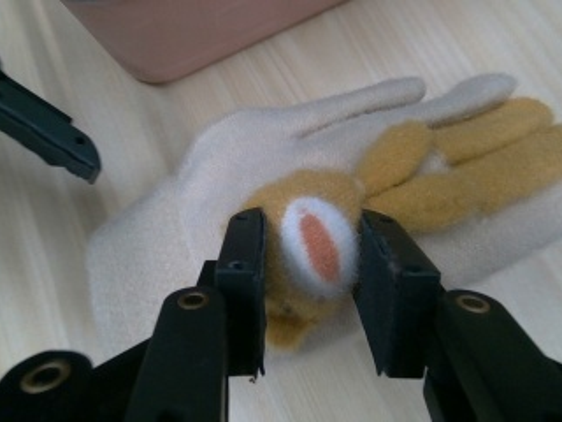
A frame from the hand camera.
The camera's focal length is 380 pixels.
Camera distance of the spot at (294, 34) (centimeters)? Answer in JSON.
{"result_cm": 22.5}
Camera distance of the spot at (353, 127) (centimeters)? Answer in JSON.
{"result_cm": 10.8}
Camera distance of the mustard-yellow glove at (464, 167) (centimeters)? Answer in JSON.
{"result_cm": 10.4}
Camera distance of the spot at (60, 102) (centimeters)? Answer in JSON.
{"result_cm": 22.2}
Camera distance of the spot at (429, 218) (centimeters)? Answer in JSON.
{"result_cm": 9.5}
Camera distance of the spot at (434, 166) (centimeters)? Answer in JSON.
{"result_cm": 10.3}
